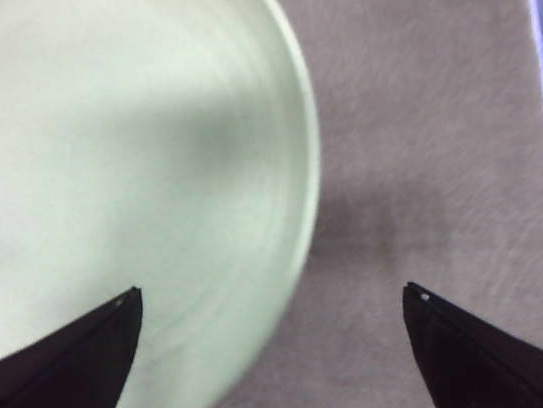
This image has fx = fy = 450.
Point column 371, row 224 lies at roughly 31.4 centimeters from the camera.
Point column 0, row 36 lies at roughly 21.1 centimeters from the camera.
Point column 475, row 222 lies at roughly 28.4 centimeters from the camera.
